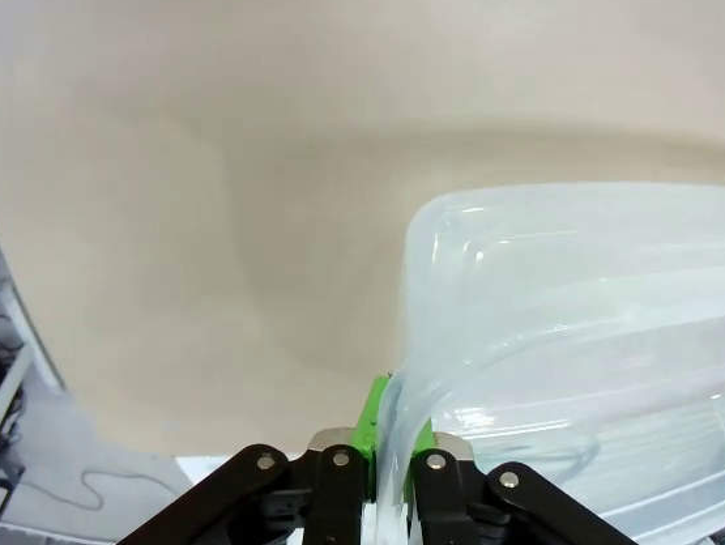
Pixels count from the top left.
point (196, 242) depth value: 0.205 m.
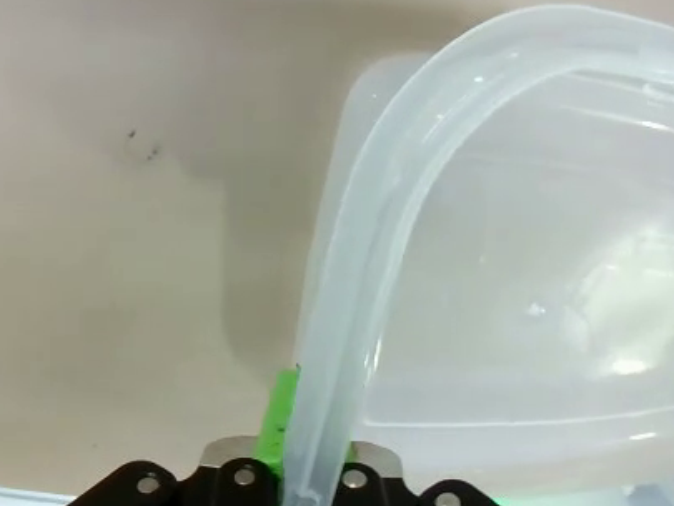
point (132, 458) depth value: 0.219 m.
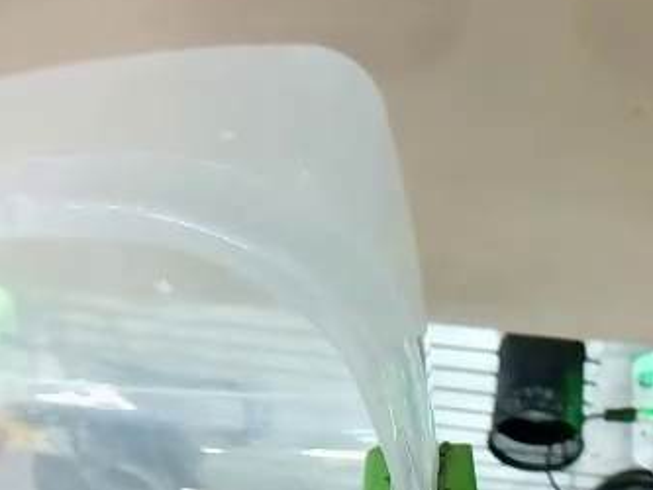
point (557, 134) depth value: 0.310 m.
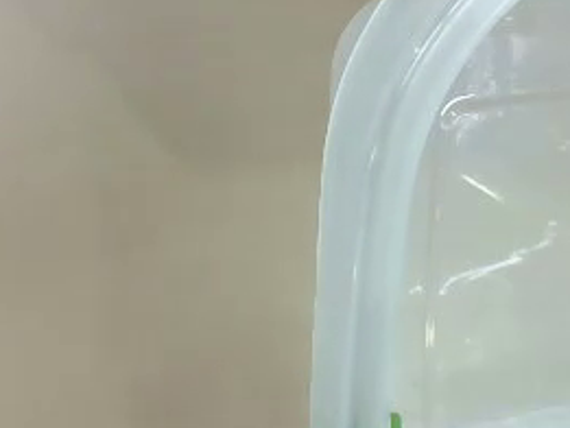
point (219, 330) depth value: 0.336 m.
